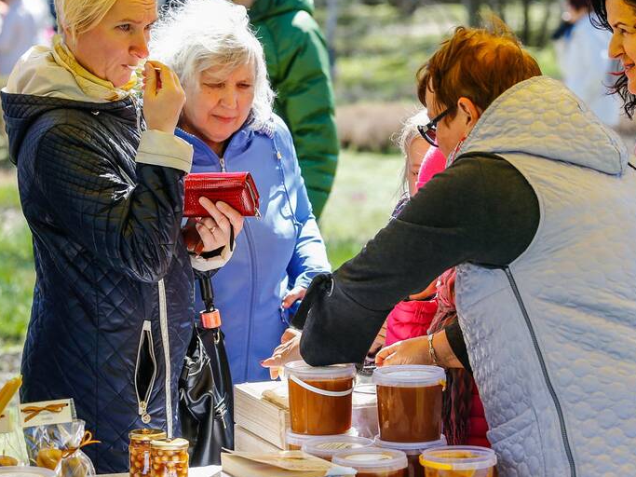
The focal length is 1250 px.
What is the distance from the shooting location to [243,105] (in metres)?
2.97

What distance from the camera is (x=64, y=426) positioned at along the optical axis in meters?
2.03

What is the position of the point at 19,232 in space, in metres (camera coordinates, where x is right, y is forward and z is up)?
(-1.87, 7.77, 0.04)

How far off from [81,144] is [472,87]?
2.39 feet

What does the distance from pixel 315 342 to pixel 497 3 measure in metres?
14.0

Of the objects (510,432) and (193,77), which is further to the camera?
(193,77)

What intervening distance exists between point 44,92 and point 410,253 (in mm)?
834

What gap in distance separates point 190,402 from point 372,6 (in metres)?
13.5

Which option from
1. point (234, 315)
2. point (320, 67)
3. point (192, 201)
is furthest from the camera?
point (320, 67)

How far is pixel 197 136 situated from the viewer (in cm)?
301

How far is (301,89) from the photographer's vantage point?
424 cm

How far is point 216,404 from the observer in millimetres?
2882

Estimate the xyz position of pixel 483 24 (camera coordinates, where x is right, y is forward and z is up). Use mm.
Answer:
(308, 2342, 398)

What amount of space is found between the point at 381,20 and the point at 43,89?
13660 millimetres

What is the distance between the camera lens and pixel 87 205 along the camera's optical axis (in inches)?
89.5

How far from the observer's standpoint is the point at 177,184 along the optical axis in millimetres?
2297

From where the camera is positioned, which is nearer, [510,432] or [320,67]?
[510,432]

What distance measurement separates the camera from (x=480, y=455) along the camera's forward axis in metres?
2.02

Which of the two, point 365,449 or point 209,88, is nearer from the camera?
point 365,449

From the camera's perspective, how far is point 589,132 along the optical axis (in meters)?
2.06

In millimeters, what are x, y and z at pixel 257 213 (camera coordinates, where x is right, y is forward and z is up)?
(-127, 2631, 52)

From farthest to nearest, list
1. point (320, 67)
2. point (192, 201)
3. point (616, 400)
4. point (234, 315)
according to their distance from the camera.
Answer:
point (320, 67) > point (234, 315) > point (192, 201) > point (616, 400)

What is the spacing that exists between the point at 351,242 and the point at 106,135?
552cm
